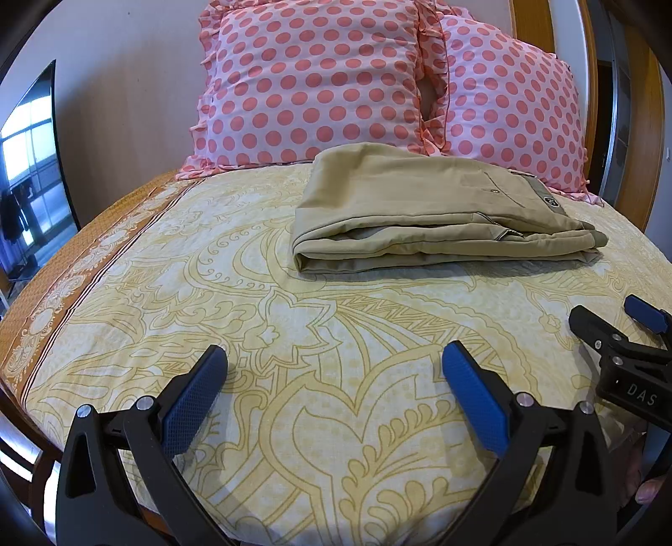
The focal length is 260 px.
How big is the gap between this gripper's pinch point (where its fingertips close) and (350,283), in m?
0.045

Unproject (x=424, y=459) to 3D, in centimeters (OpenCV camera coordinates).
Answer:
(3.3, 7.1, 7.5)

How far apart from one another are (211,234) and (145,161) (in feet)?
1.857

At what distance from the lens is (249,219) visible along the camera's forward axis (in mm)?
239

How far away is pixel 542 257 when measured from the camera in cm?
16.9

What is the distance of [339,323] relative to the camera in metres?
0.137

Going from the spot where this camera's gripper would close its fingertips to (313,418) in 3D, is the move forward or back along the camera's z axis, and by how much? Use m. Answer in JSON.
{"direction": "back", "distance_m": 0.038}

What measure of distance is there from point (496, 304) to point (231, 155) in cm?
46.7

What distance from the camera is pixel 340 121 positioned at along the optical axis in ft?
1.234

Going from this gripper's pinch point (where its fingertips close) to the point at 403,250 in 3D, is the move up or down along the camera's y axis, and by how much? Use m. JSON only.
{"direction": "up", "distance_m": 0.050}

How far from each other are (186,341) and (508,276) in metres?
0.221

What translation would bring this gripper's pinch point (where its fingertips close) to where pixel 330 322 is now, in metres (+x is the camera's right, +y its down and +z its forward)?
(-0.003, -0.009, 0.007)

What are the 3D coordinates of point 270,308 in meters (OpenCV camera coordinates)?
(-0.039, 0.020, 0.146)

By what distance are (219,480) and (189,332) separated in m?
0.087

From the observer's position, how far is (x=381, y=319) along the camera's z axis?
138 millimetres

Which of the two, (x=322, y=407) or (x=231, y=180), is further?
(x=231, y=180)

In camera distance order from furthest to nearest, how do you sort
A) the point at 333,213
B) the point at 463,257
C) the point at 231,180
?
1. the point at 231,180
2. the point at 333,213
3. the point at 463,257

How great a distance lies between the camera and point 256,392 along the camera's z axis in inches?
4.04

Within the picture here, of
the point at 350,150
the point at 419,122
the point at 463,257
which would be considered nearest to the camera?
the point at 463,257

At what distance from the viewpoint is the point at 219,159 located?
42.0 cm

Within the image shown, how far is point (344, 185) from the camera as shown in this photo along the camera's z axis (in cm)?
24.9

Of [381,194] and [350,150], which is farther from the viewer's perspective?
[350,150]

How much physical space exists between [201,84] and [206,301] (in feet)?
1.902

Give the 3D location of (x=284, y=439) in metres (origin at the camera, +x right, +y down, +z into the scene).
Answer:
(-0.021, 0.065, 0.085)

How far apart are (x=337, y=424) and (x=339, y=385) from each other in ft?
0.063

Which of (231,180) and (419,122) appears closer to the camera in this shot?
(231,180)

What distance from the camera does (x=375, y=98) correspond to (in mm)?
366
